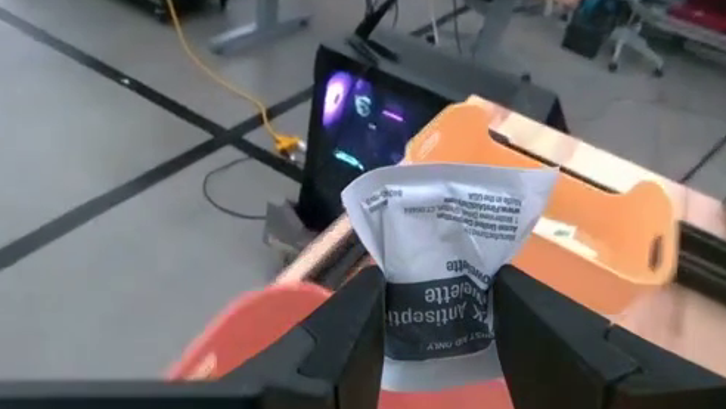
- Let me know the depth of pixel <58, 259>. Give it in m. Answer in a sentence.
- Pixel <58, 259> appears at a camera distance of 1.339 metres.
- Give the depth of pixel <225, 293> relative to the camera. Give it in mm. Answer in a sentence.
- In camera coordinates, pixel <225, 293> has a depth of 1333 millimetres.
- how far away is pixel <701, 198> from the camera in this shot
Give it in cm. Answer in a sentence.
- The depth of pixel <701, 198> is 52.1 centimetres.
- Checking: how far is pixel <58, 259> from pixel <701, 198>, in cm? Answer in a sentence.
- The 3D distance between pixel <58, 259> and pixel <701, 198> comes to 146.8 centimetres.
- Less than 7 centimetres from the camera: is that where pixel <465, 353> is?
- no
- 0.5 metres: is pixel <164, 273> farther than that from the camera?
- yes
